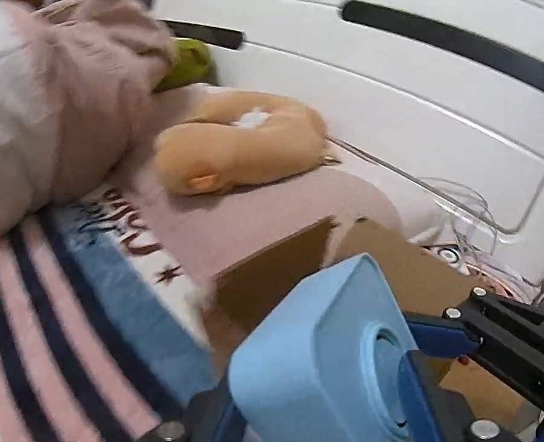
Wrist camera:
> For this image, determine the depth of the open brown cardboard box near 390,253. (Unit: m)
0.33
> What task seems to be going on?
moving a light blue object at a box
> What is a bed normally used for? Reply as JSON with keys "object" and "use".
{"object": "bed", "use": "sleeping or resting"}
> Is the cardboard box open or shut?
open
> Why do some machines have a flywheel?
A flywheel stores rotational energy and helps keep the machine's speed steady.
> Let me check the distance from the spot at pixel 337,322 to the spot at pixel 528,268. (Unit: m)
0.64
